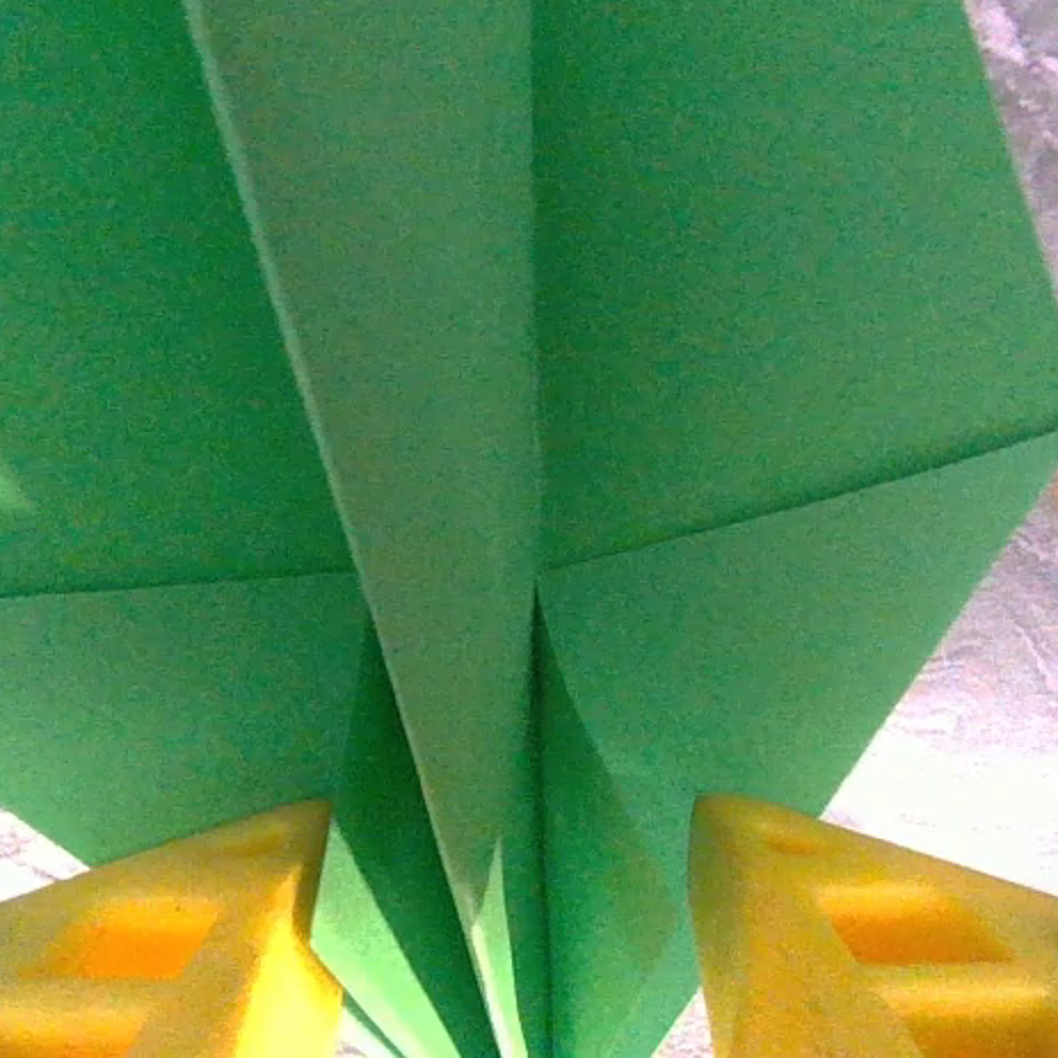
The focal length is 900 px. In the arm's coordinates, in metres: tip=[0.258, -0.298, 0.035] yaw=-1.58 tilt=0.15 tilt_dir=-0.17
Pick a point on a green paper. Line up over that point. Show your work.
Green paper: at (734, 659)
Going straight down, the gripper lands at: (517, 848)
Gap right in the image ≈ 0.021 m
Gap up in the image ≈ 0.023 m
Image right, in the arm's axes = (cos(yaw), sin(yaw)) = (cos(-1.58), sin(-1.58)) = (-0.009, -1.000)
Image up, in the arm's axes = (-sin(yaw), cos(yaw)) = (1.000, -0.009)
Move = gap right · image right + gap up · image up = 0.021 · (-0.009, -1.000) + 0.023 · (1.000, -0.009) = (0.023, -0.021) m
New position = tip + move = (0.258, -0.298) + (0.023, -0.021) = (0.281, -0.319) m
Length of the move = √(0.023² + (-0.021)²) = 0.031 m
Lined up before moving (within 0.02 m)? 0.031 ≥ 0.02, so no
